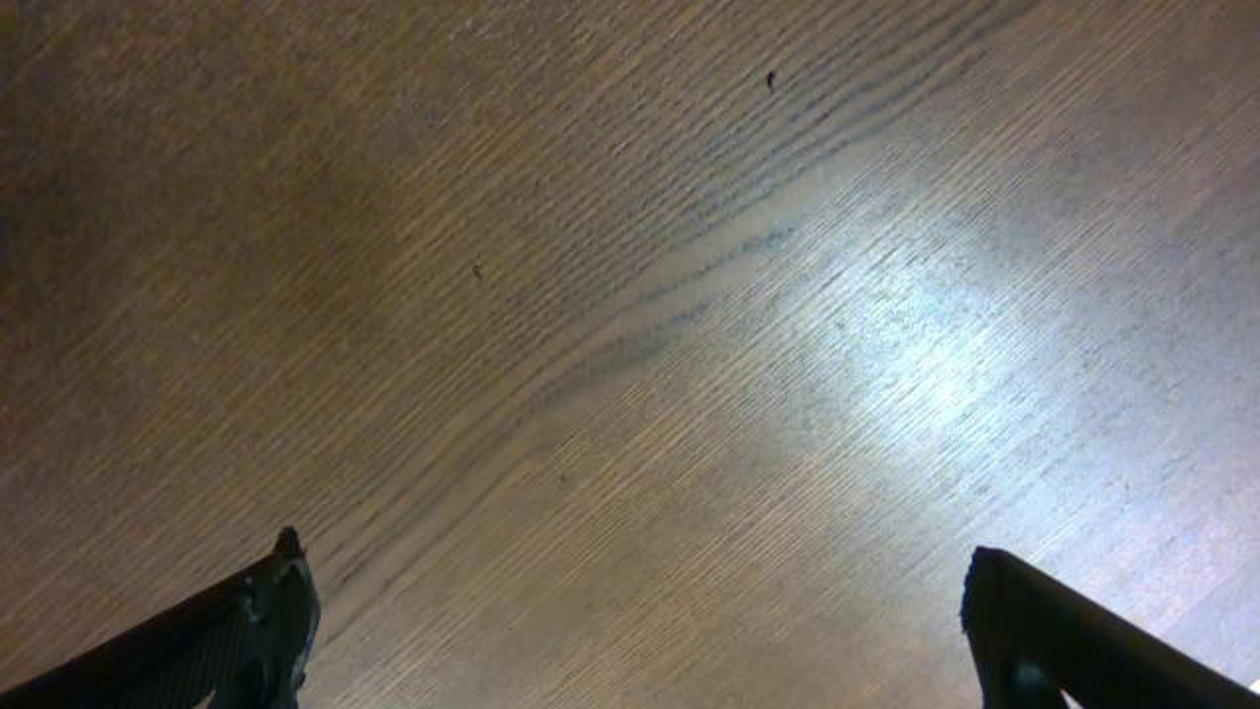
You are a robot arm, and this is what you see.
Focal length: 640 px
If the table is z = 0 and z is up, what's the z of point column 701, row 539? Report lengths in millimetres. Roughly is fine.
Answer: Approximately 0 mm.
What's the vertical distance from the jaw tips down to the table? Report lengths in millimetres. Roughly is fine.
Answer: Approximately 98 mm.
